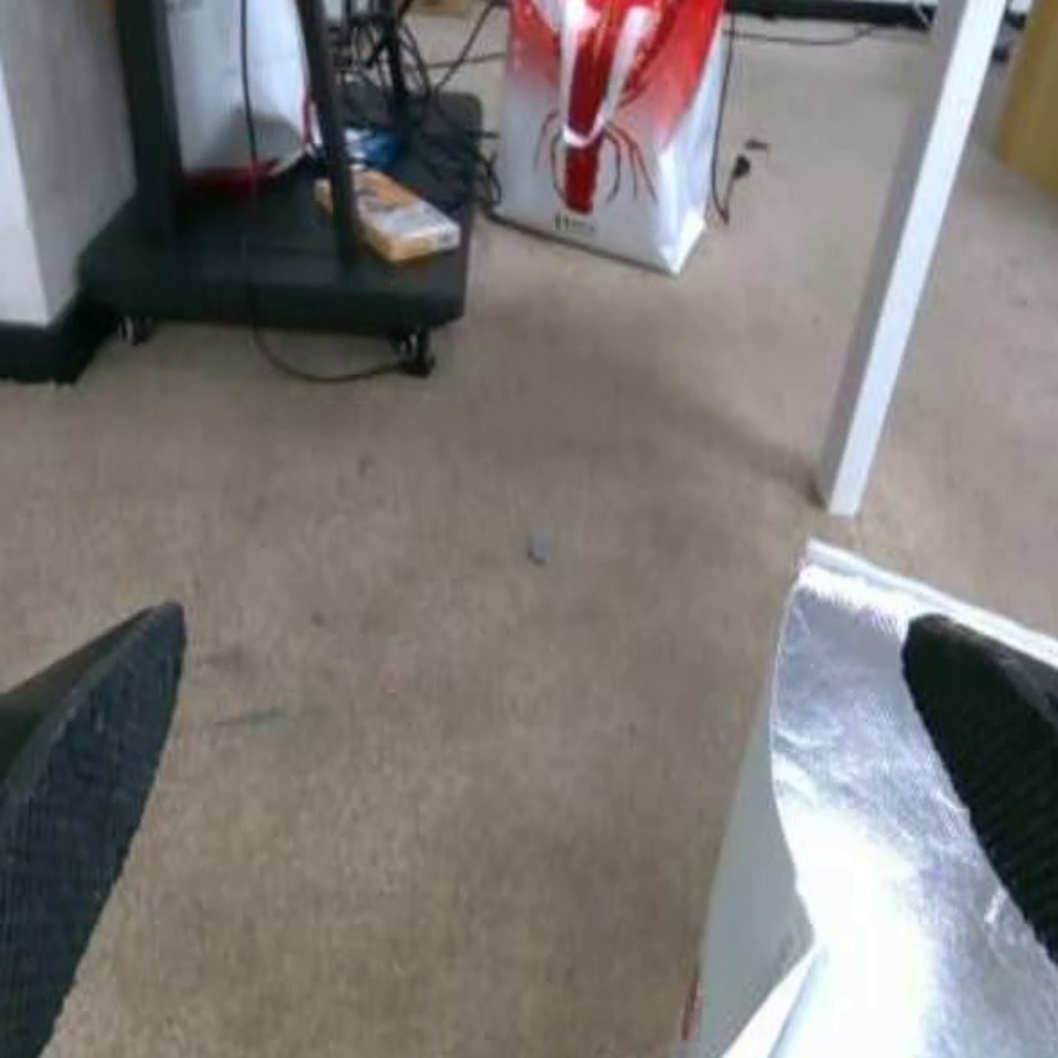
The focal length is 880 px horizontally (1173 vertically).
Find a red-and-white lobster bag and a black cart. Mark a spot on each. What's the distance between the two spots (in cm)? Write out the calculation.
Red-and-white lobster bag: at (608, 105), depth ≈ 114.2 cm
Black cart: at (284, 246), depth ≈ 99.4 cm
Offset in the image plane ≈ 43.5 cm
Depth offset = 114.2 - 99.4 = 14.8 cm
Distance = sqrt(offset in the image plane^2 + depth offset^2) = sqrt(43.5^2 + 14.8^2) = 45.9 cm
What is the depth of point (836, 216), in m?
1.42
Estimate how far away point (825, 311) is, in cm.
116.2
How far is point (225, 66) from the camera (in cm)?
97.6
